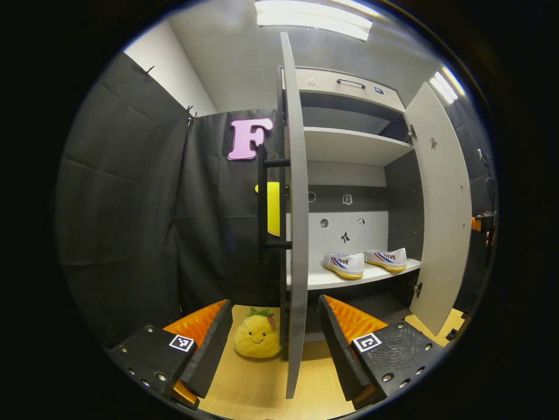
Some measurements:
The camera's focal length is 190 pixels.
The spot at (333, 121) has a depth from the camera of 65 cm.
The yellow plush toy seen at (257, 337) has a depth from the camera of 48 cm.
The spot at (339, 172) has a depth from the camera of 73 cm.
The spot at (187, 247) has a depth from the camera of 106 cm.
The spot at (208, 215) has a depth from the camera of 106 cm.
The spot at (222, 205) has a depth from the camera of 106 cm.
